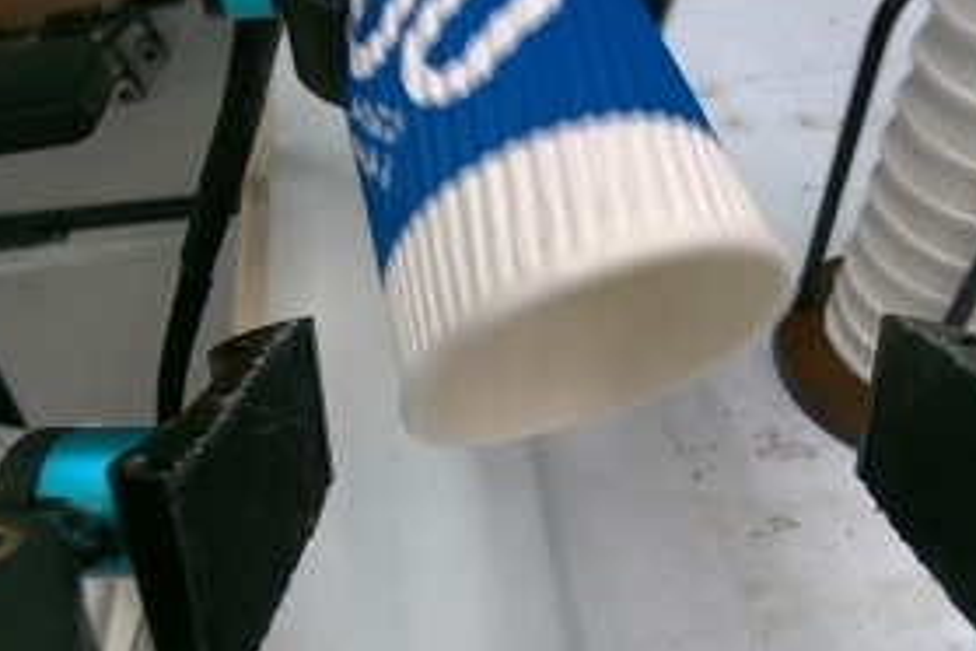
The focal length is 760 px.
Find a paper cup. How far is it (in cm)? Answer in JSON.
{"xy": [578, 253], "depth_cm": 9.7}
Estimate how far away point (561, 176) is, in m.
0.10
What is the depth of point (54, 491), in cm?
7.7
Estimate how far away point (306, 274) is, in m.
0.33
